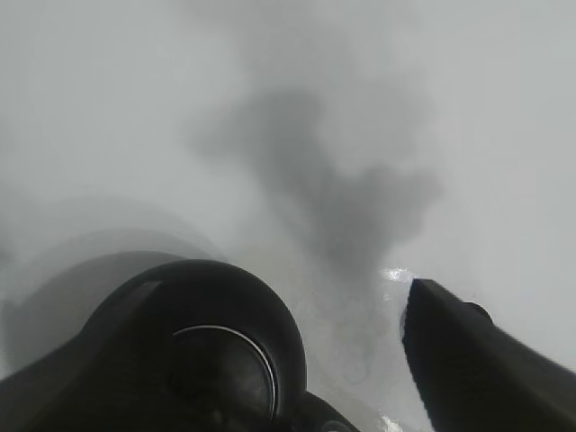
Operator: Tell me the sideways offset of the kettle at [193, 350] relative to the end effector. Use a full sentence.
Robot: The TCP must translate sideways to align with the kettle at [193, 350], by 0.048 meters to the left.
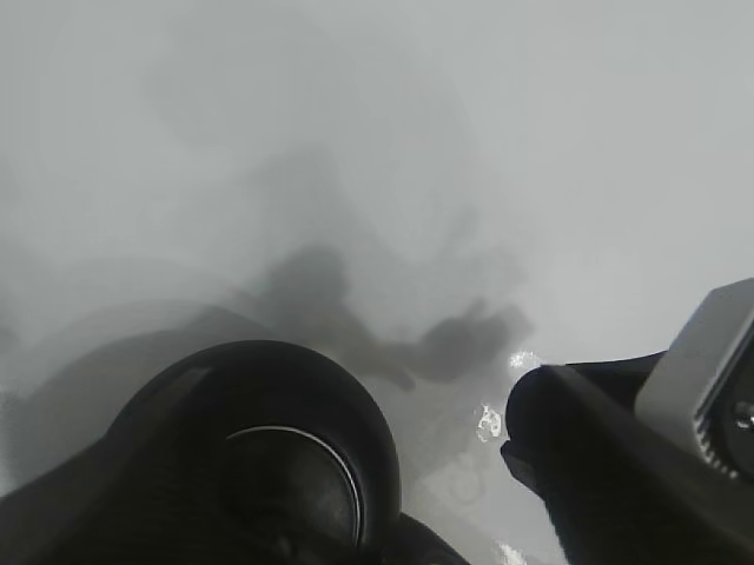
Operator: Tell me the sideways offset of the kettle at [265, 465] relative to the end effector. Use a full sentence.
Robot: The TCP must translate sideways to align with the kettle at [265, 465], by 0.043 meters to the left.
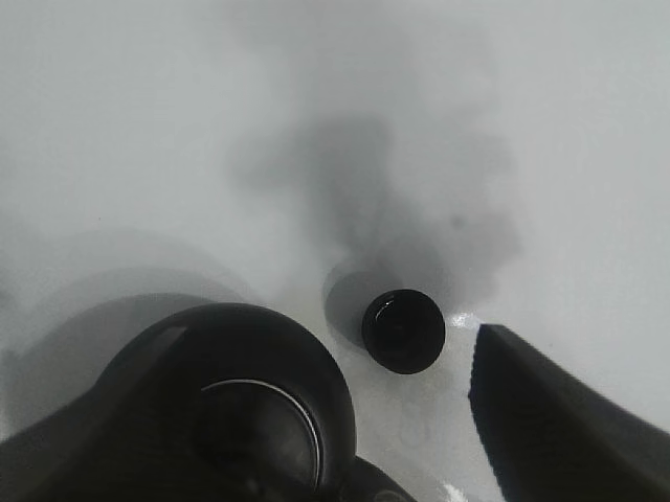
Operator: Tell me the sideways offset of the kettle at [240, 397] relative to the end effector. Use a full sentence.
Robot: The TCP must translate sideways to align with the kettle at [240, 397], by 0.042 meters to the left.
